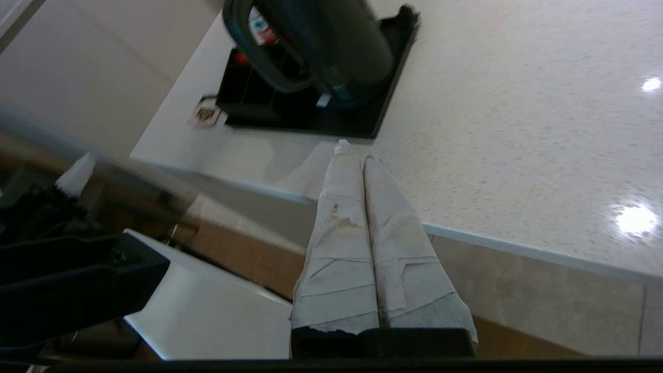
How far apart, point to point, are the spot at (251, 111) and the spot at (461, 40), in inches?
About 14.2 inches apart.
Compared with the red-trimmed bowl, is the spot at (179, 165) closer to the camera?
I can't spot any red-trimmed bowl.
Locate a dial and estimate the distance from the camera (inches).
I don't see any dial in this image.
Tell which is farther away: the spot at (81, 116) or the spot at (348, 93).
The spot at (81, 116) is the more distant one.
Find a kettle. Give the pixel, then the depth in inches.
(321, 46), 17.2 inches
